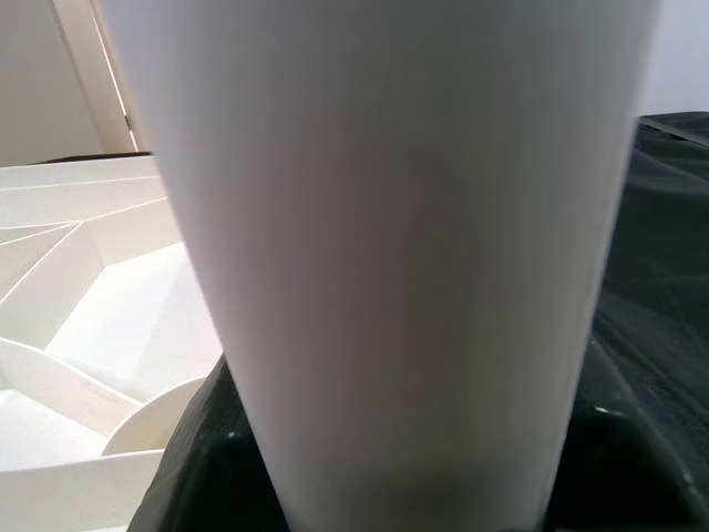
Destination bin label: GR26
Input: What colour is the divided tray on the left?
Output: The divided tray is white.
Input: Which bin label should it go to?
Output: It should go to the bin labelled GR26.
Input: Quick one: the spot at pixel (x=83, y=311) nearer the lens than the spot near (x=399, y=244)? Write 1 for yes and 0 for no.
Output: 0
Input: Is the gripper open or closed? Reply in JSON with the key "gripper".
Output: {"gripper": "open"}
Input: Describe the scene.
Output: A smooth, pale grey tapered object, like a cup, fills the middle of the view very close to the camera. To the left is a white tray divided into compartments, and to the right is wrinkled black material. Dark gripper parts show near the bottom on both sides.
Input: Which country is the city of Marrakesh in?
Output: Morocco
Input: What's the camera depth reading for the spot at pixel (x=300, y=140) in inches?
Output: 1.7
